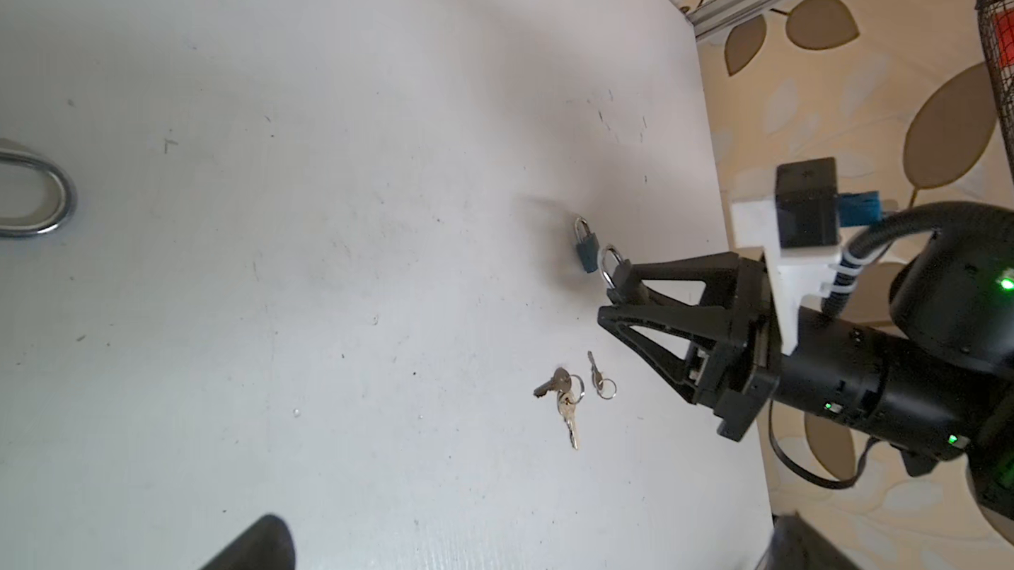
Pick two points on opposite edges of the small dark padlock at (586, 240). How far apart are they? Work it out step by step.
True size ≈ 4.4 cm
Opposite edges: (584, 218), (590, 272)
Apparent size = √((590 - 584)² + (272 - 218)²) = 54 px
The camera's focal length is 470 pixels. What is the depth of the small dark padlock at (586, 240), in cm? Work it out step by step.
Depth = focal length · true size / apparent size = 470 · 4.4 / 54 = 38.3 cm
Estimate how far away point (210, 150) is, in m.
0.195
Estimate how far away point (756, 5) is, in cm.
71.5
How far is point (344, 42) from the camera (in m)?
0.252
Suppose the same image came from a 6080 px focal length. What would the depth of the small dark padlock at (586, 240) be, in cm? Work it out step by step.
Depth = focal length · true size / apparent size = 6080 · 4.4 / 54 = 495.4 cm
